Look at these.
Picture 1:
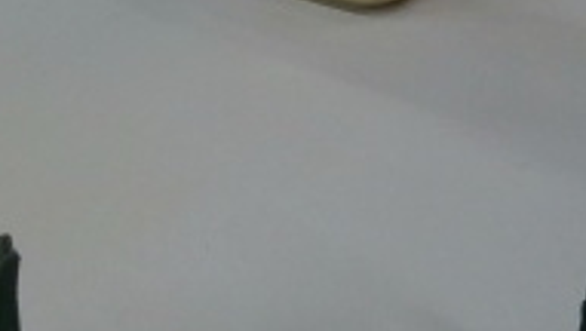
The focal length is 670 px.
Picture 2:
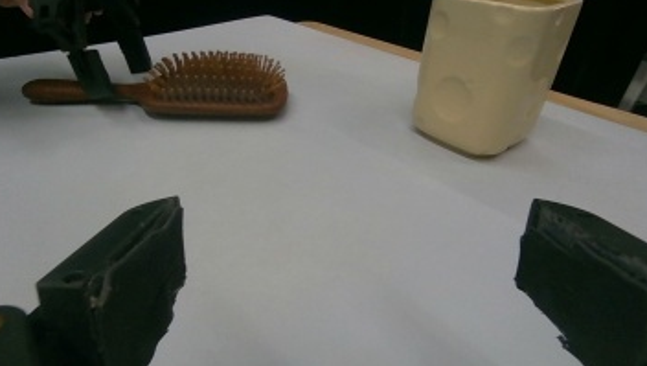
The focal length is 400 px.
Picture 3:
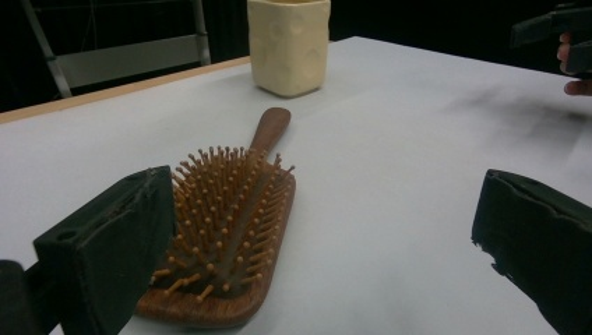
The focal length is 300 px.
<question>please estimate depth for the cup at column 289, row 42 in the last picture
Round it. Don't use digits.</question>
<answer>Fourteen inches.</answer>
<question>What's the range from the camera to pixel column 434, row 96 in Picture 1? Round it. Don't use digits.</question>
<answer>Nine inches.</answer>
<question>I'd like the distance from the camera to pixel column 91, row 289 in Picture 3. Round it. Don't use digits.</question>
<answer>Two inches.</answer>
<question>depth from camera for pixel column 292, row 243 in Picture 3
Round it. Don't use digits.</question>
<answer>Eight inches.</answer>
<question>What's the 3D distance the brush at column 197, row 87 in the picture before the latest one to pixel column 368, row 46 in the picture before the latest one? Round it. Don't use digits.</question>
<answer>Eleven inches.</answer>
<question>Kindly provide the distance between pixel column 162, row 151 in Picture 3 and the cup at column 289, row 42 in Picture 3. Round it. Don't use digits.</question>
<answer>Seven inches.</answer>
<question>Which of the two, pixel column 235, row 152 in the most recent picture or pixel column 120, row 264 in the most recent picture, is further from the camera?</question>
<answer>Pixel column 235, row 152 in the most recent picture.</answer>
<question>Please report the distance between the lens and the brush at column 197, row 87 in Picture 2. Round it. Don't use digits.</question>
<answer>Fourteen inches.</answer>
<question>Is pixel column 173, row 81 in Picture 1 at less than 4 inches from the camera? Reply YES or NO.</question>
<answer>NO.</answer>
